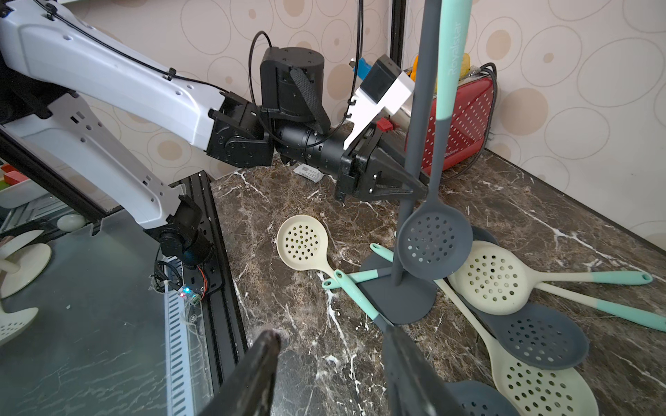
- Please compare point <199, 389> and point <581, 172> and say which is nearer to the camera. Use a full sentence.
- Between point <199, 389> and point <581, 172>, the lens is nearest to point <199, 389>.
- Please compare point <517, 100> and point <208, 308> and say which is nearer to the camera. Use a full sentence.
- Between point <517, 100> and point <208, 308>, the lens is nearest to point <208, 308>.
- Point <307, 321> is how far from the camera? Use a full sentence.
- The estimated depth of point <307, 321> from the camera is 41.4 cm.
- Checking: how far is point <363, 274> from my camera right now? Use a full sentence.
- The camera's distance to point <363, 274> comes out to 43.5 cm.
